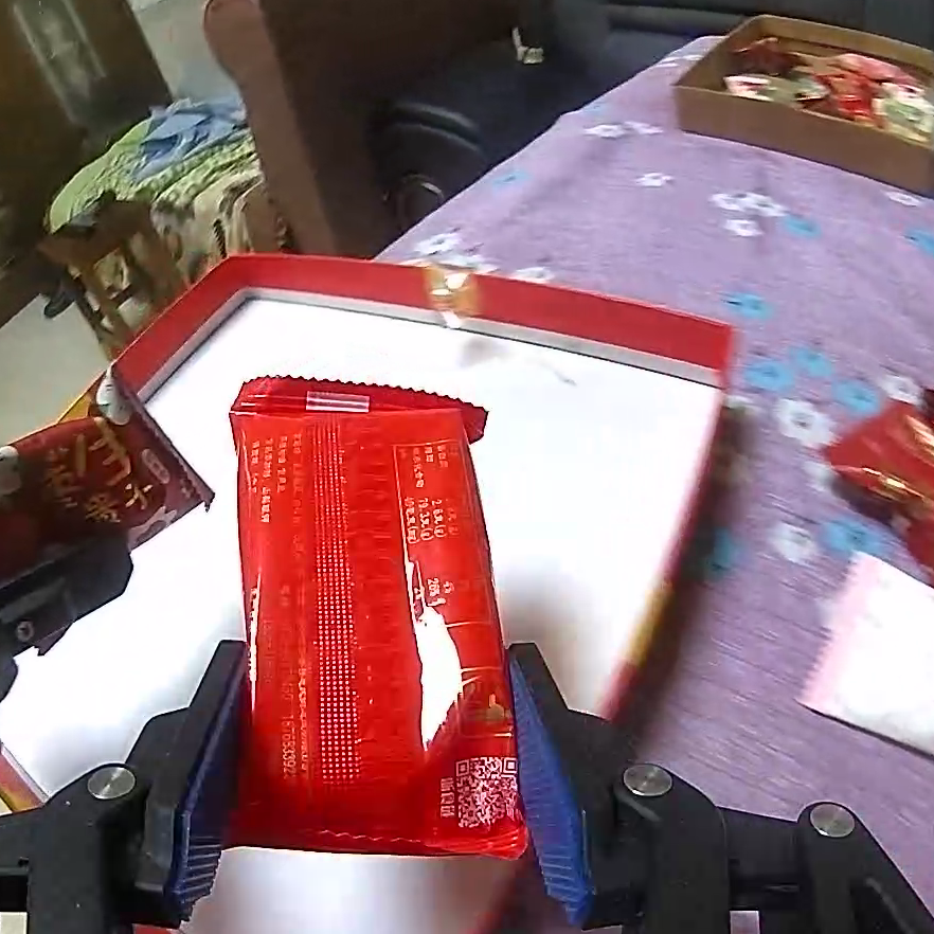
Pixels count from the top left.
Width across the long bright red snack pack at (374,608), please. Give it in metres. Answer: About 0.046 metres
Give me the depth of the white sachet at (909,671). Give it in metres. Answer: About 0.134 metres
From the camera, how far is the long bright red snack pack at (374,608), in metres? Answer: About 0.113 metres
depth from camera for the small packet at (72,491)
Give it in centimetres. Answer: About 15.8 centimetres
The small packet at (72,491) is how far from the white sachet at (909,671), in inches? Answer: About 9.4 inches
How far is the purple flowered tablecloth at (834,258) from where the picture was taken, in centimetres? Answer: About 26.4 centimetres
